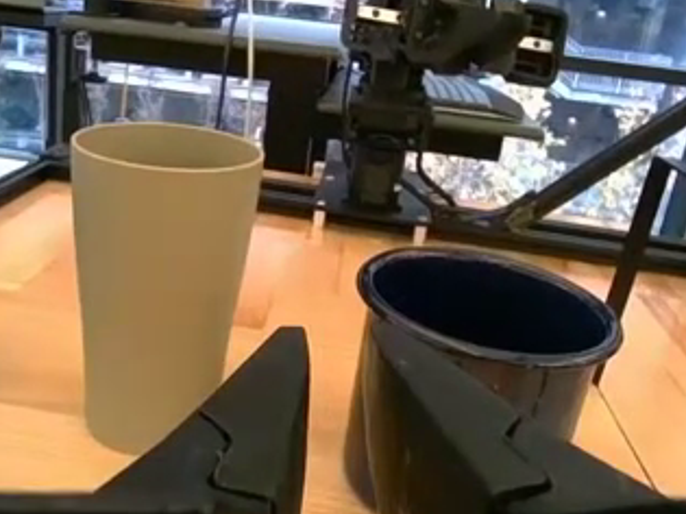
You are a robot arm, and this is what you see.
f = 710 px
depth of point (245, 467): 0.062 meters
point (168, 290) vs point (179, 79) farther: point (179, 79)
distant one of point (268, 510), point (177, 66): point (177, 66)
